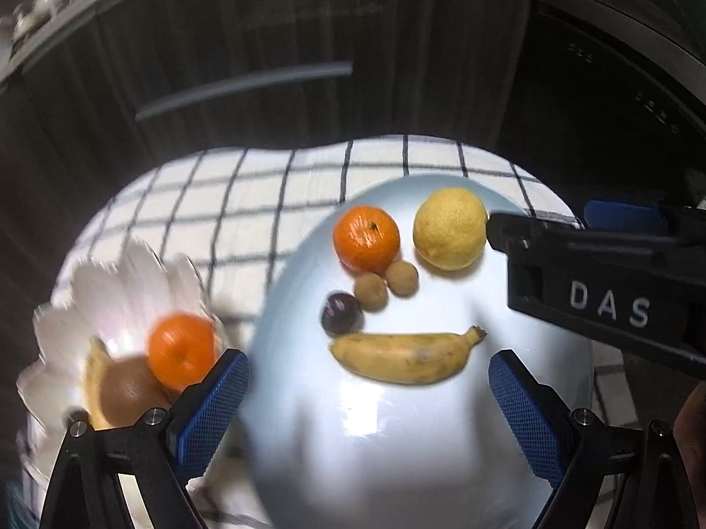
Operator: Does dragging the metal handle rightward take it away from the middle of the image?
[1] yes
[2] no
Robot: 2
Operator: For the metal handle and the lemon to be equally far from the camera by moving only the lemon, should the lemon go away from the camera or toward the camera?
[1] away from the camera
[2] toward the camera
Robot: 1
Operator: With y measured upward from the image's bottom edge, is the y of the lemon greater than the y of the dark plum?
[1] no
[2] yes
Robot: 2
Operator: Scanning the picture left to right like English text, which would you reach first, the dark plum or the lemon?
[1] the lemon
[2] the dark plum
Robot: 2
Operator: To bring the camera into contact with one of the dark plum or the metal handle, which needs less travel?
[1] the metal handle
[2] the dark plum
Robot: 2
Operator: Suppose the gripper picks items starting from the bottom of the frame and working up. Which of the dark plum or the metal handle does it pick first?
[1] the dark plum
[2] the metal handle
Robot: 1
